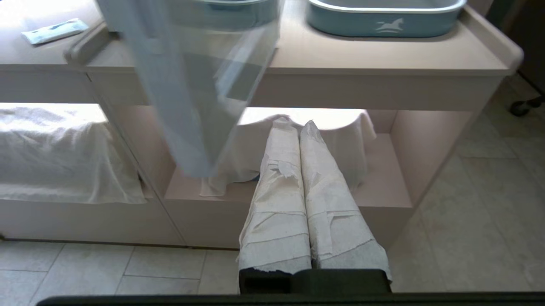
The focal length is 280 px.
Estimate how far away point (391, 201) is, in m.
0.901
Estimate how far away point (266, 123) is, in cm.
80.5
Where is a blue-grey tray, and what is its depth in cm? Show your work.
Location: (382, 19)
Edges: (306, 18), (457, 18)
Span in pixels = 457 - 306 = 151 px
Real span ≈ 32.6 cm
Distance = focal length × real span / span in pixels = 280 × 32.6 / 151 = 60.5 cm
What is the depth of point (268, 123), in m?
0.805
